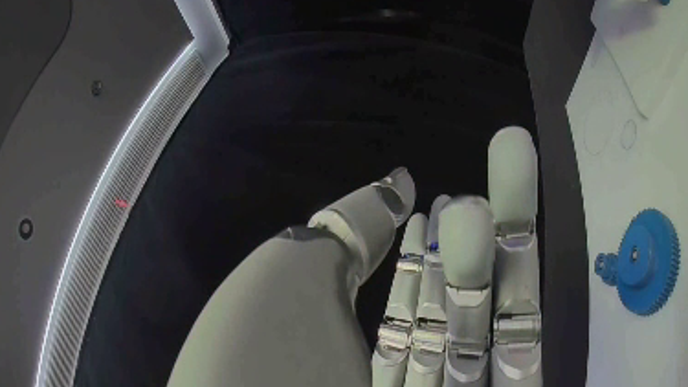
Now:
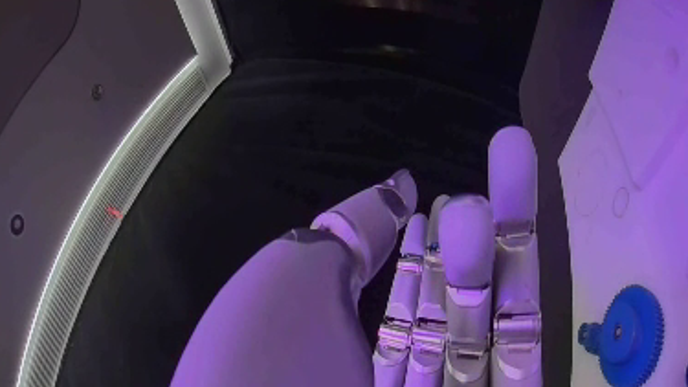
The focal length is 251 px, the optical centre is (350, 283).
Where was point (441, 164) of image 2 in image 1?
[447, 124]
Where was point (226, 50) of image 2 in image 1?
[223, 31]
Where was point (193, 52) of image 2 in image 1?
[190, 37]
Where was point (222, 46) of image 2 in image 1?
[219, 28]
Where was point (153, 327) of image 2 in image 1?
[168, 310]
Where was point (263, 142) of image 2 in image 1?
[267, 117]
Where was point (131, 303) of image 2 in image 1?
[144, 290]
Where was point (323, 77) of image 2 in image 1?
[323, 48]
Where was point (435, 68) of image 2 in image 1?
[436, 30]
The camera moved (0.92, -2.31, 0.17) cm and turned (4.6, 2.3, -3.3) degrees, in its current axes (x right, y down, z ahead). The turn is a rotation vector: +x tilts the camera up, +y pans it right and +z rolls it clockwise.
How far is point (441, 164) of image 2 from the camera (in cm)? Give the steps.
In image 1: (447, 124)
Lens distortion: too large to triangulate
Depth ≈ 73.5 cm
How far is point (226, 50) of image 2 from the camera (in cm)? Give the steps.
In image 1: (223, 31)
Lens distortion: too large to triangulate
Depth ≈ 101.1 cm
